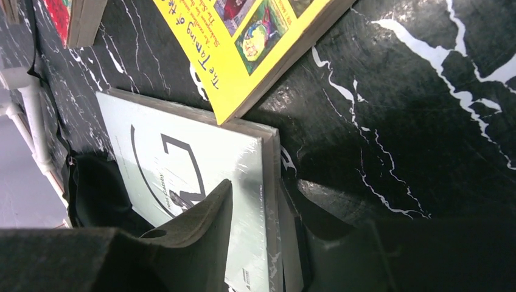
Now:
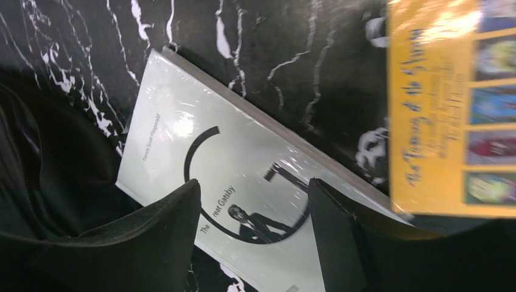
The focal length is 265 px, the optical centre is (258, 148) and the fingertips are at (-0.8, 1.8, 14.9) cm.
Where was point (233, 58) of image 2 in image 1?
[123, 70]
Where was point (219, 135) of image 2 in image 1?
[135, 130]
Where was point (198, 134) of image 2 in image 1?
[130, 137]
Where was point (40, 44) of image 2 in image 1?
[87, 128]
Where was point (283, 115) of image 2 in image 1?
[157, 91]
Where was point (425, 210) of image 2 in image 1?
[235, 106]
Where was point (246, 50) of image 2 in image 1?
[124, 60]
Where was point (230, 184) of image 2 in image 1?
[158, 170]
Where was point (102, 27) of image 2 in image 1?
[92, 97]
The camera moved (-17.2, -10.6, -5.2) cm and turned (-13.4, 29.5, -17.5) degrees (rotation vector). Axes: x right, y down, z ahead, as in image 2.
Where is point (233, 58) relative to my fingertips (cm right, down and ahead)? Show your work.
Same point in image 1: (123, 70)
Lens distortion: small
Without the rotation = (123, 70) rotated by (13.4, -29.5, 17.5) degrees = (-117, -186)
Parallax in x = -117 - 233 = -350 px
Pixels from centre = -117 - 258 = -375 px
Depth = (focal length * move right - pixels from centre * move ahead) / parallax = (265 * (-17.2) - (-375) * (-5.2)) / (-350) = (-4558 - 1950) / (-350) = -6508 / (-350) = 18.6 cm
Right of the camera = (x - centre x) * depth / focal length = (233 - 258) * 18.6 / 265 = -1.8 cm
Down from the camera = (y - centre y) * depth / focal length = (58 - 148) * 18.6 / 265 = -6.3 cm
From the fingertips = (right, down, depth) - fingertips = (-1.8, -6.3, 18.6) - (-0.8, 1.8, 14.9) = (-1.0, -8.1, 3.7) cm
Would the fingertips close on that exact spot? no
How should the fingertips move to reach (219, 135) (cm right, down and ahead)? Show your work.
Same point in image 1: (135, 130)
Lens distortion: small
Without the rotation = (135, 130) rotated by (13.4, -29.5, 17.5) degrees = (-100, -57)
Parallax in x = -100 - 219 = -319 px
Pixels from centre = -100 - 258 = -358 px
Depth = (focal length * move right - pixels from centre * move ahead) / parallax = (265 * (-17.2) - (-358) * (-5.2)) / (-319) = (-4558 - 1861.6) / (-319) = -6419.6 / (-319) = 20.1 cm
Right of the camera = (x - centre x) * depth / focal length = (219 - 258) * 20.1 / 265 = -3.0 cm
Down from the camera = (y - centre y) * depth / focal length = (135 - 148) * 20.1 / 265 = -1.0 cm
From the fingertips = (right, down, depth) - fingertips = (-3.0, -1.0, 20.1) - (-0.8, 1.8, 14.9) = (-2.2, -2.8, 5.2) cm
Would the fingertips close on that exact spot? no
